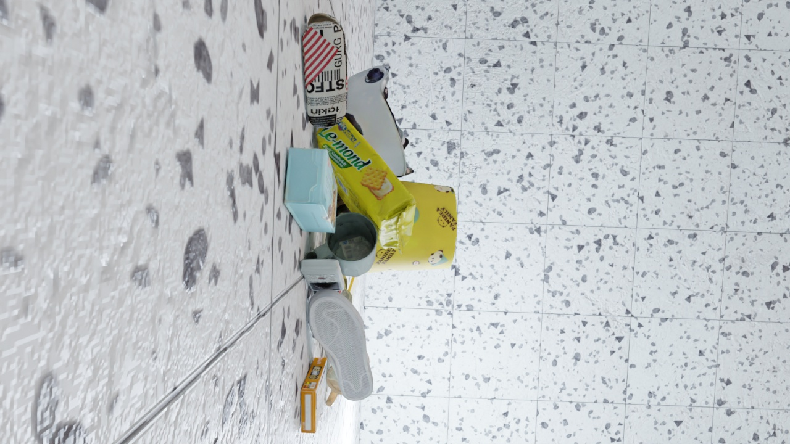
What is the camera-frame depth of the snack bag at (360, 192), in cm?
96.5
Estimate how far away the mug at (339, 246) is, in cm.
94.2
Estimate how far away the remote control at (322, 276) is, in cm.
91.0
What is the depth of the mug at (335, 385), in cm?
132.6
